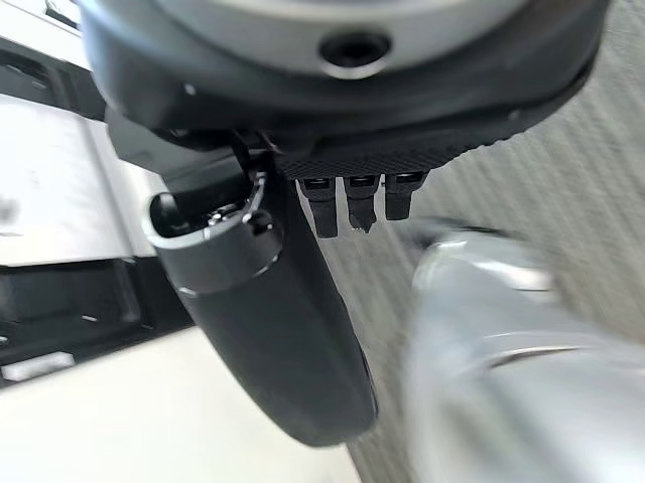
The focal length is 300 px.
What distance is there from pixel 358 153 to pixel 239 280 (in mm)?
36

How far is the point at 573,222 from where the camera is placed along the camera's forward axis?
52.7 centimetres

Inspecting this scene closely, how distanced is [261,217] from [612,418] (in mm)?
185

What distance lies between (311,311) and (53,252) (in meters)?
0.498

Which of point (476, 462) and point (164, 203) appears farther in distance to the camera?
point (476, 462)

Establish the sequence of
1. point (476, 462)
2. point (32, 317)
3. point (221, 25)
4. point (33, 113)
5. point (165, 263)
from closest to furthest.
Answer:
point (221, 25) → point (165, 263) → point (476, 462) → point (32, 317) → point (33, 113)

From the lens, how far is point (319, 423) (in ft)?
0.310

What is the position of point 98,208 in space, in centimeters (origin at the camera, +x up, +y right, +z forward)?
(7.0, -35.7, 48.7)

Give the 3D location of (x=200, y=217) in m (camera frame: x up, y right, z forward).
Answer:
(0.007, -0.025, 0.063)

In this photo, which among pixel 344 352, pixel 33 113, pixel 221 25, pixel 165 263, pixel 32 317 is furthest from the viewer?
pixel 33 113

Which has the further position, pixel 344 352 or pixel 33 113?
pixel 33 113

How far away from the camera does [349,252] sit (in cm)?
70.6

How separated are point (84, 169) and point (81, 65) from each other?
0.820 ft

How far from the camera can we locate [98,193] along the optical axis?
1.630ft

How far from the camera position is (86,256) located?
1.455 ft

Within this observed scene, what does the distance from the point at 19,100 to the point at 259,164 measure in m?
0.636

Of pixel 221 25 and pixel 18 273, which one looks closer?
pixel 221 25

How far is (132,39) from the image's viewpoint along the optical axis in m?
0.040

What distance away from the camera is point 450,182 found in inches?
23.74

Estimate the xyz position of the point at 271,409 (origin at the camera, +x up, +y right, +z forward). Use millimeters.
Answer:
(-46, -15, 89)

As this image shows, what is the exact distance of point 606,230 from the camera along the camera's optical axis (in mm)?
509

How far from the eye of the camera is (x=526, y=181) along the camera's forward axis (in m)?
0.552

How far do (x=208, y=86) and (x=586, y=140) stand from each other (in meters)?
0.684
